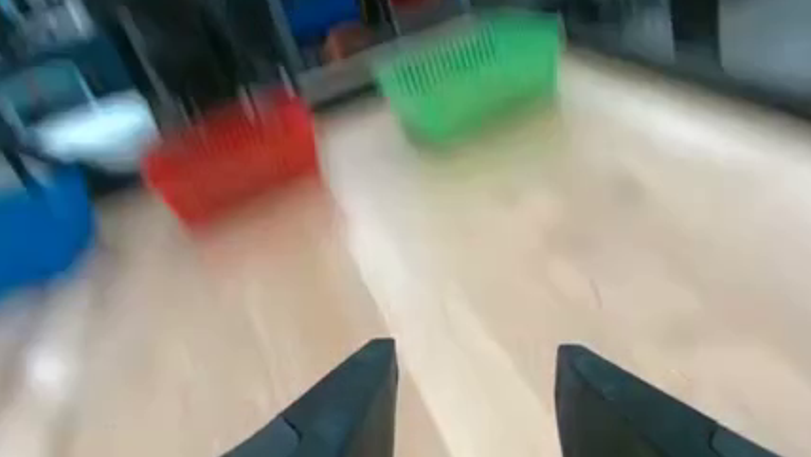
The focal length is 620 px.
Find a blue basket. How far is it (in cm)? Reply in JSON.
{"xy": [18, 219], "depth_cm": 58.3}
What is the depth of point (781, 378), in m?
0.250
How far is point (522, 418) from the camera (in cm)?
27.1
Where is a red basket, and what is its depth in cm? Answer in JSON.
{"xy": [266, 154], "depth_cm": 51.9}
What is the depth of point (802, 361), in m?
0.255
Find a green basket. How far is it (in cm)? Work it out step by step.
Location: (440, 107)
Opposite edges: (396, 112), (560, 41)
Size in pixels = √((560 − 396)² + (112 − 41)²) = 179 px
True size ≈ 15.4 cm
Depth = focal length × true size ÷ size in pixels = 620 × 15.4 ÷ 179 = 53.3 cm
